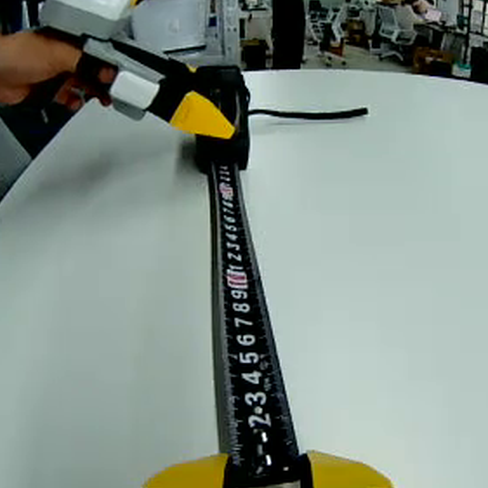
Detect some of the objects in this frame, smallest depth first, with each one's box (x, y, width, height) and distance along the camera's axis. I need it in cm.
1. cardboard box: [413, 47, 40, 29]; 356.7 cm
2. gray mesh chair: [373, 5, 44, 58]; 390.4 cm

